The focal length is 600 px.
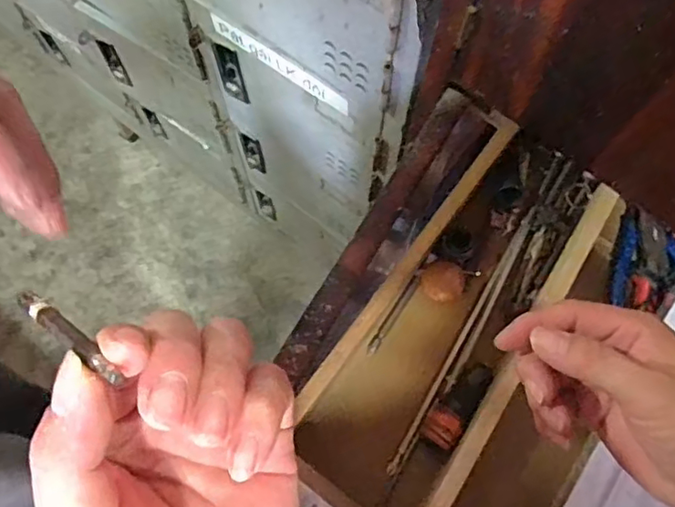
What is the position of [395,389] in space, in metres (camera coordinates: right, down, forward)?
(0.045, 0.107, 0.468)

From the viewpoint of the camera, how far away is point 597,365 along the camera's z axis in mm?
298

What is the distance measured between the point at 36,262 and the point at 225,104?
0.828 meters

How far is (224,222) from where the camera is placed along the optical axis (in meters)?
1.425

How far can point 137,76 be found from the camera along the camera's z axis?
100.4cm

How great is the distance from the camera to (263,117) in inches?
32.42

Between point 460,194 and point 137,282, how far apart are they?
1093mm

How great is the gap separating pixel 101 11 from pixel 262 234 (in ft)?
2.082

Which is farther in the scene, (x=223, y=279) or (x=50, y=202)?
(x=223, y=279)

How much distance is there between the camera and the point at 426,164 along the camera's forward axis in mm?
466

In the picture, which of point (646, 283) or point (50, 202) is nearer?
point (50, 202)

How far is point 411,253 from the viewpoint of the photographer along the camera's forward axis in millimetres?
460

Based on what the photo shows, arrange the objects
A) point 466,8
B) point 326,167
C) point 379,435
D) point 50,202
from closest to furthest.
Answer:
point 50,202, point 466,8, point 379,435, point 326,167

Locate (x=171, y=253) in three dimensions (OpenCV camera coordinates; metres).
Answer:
(-0.396, -0.001, 1.421)

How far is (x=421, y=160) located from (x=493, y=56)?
0.297 feet

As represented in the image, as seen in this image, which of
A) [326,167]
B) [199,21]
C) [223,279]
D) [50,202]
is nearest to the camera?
[50,202]

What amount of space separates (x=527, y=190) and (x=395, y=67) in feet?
0.512

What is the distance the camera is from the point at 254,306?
140.8cm

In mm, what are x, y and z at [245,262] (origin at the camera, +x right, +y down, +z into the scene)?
(-216, 20, 1411)

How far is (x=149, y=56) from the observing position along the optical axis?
922 mm

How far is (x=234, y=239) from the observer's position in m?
1.415

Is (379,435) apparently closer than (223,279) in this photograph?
Yes

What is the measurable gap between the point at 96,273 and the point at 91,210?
7.00 inches
